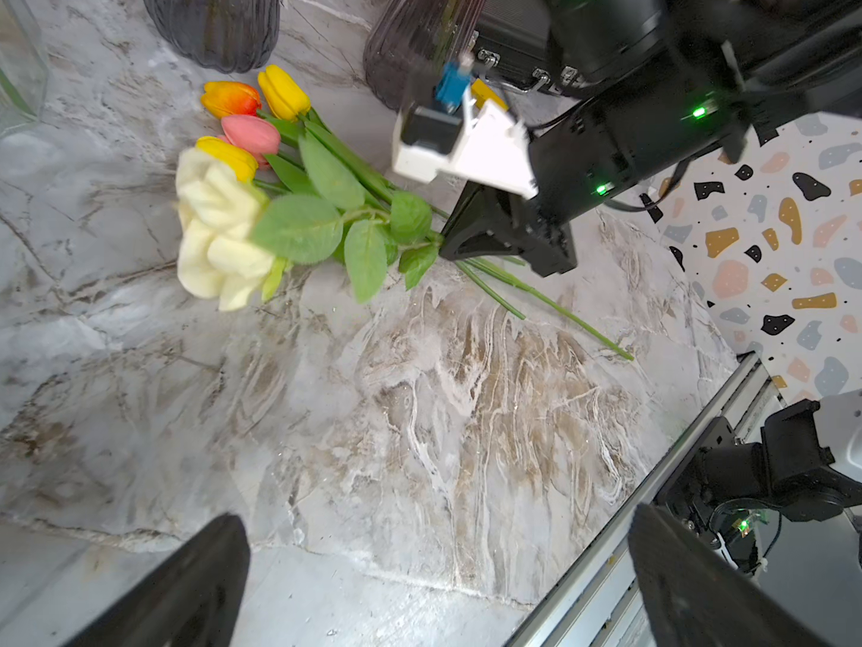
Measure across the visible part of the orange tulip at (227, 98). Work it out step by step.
True span ~ 4.4 cm
Edges: (201, 101), (259, 95)
Span in the image = sqrt((259 - 201)**2 + (101 - 95)**2) = 58 px
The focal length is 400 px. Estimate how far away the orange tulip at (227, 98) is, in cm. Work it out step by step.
Distance from the camera = focal length * true span / span in the image = 400 * 4.4 / 58 = 30.3 cm
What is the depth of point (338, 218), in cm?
26.3
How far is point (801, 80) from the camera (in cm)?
17.8
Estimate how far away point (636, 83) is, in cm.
21.3
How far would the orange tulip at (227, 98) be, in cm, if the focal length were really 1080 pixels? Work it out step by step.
Distance from the camera = focal length * true span / span in the image = 1080 * 4.4 / 58 = 81.9 cm
